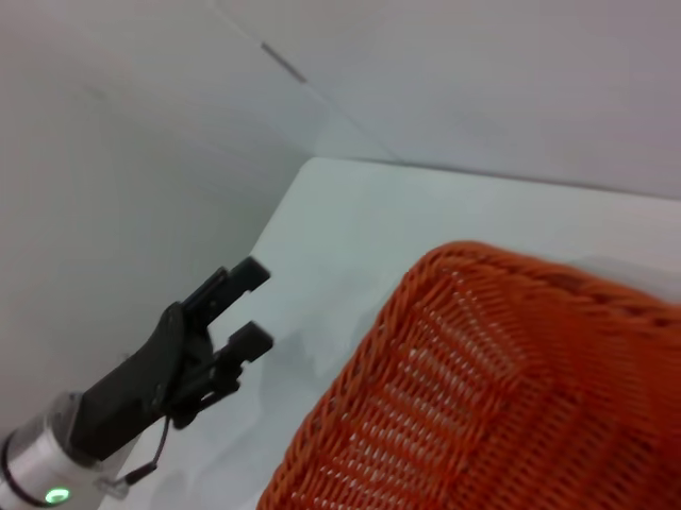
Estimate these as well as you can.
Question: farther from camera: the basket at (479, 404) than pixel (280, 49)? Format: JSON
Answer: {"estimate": false}

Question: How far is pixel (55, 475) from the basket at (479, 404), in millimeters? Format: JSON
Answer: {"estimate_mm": 318}

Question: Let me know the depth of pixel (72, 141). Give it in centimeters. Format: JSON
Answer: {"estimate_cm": 95.4}

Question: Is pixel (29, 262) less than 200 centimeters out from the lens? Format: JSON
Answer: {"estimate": true}

